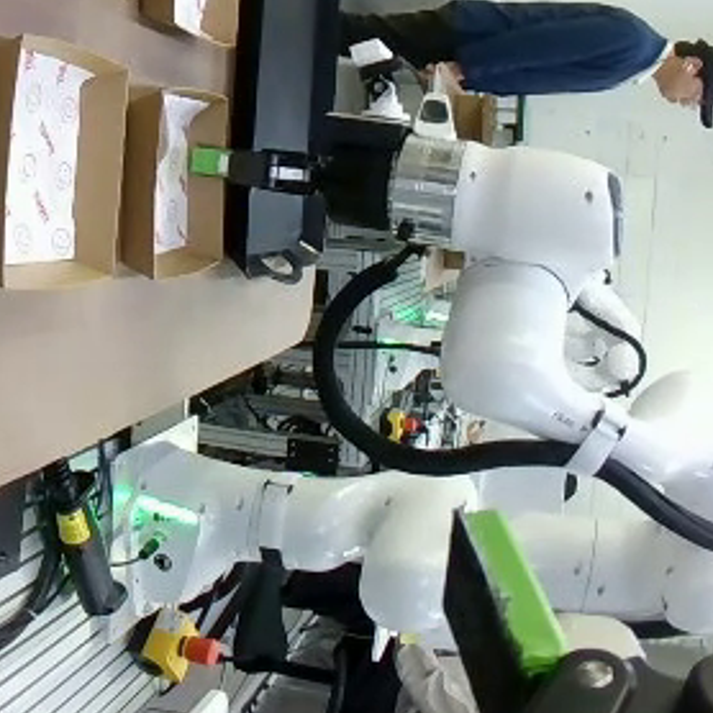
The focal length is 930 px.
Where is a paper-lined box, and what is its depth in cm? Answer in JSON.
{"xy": [50, 134], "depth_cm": 59.4}
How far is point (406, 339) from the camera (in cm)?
281.8
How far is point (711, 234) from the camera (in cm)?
459.0
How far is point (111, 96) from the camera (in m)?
0.626
